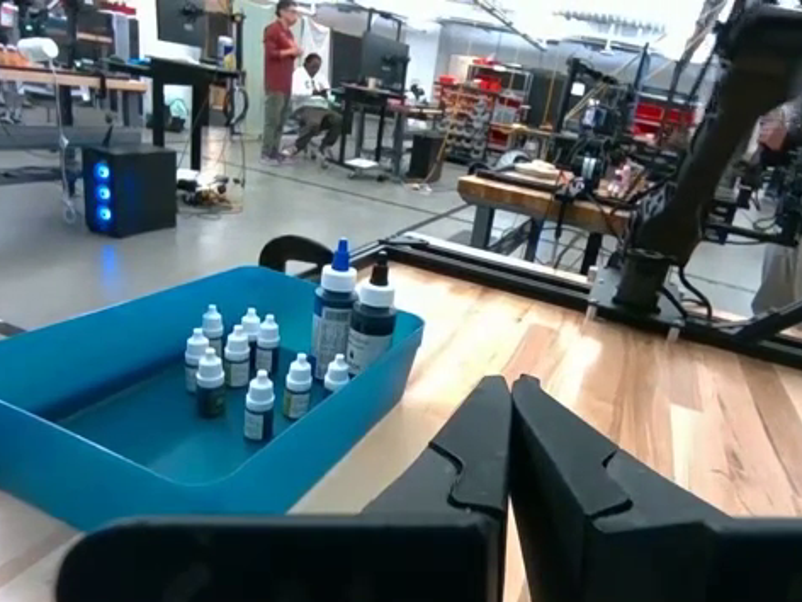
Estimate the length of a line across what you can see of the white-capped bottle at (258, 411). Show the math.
Physical size ≈ 4.9 cm
Edges: (257, 441), (261, 370)
Apparent size = √((261 − 257)² + (441 − 370)²) = 71 px
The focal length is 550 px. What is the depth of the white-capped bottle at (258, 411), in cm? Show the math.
Depth = focal length × physical size / apparent size = 550 × 4.9 / 71 = 38.0 cm
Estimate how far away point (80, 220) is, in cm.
322.4
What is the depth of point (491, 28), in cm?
413.2
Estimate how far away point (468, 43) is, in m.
4.264
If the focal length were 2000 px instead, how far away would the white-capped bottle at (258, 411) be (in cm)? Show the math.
Depth = focal length × physical size / apparent size = 2000 × 4.9 / 71 = 138.0 cm
